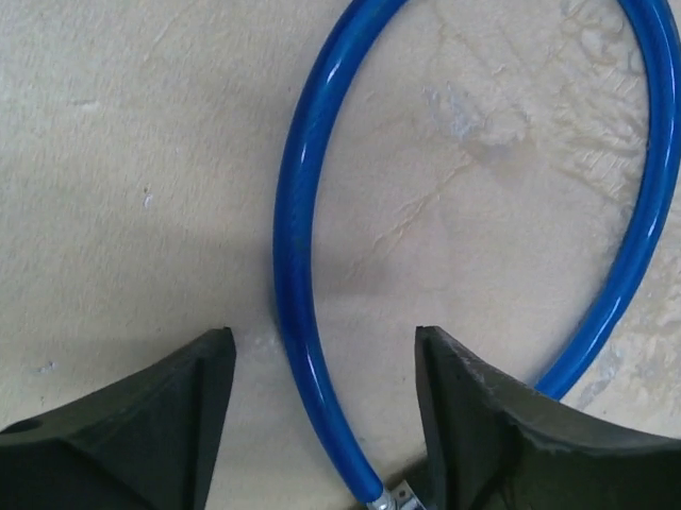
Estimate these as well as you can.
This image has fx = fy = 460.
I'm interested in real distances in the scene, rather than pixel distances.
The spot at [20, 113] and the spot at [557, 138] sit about 177 mm from each other.
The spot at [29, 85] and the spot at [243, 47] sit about 55 mm from each other.
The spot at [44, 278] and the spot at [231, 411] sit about 73 mm from each other.
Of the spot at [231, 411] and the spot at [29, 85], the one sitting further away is the spot at [231, 411].
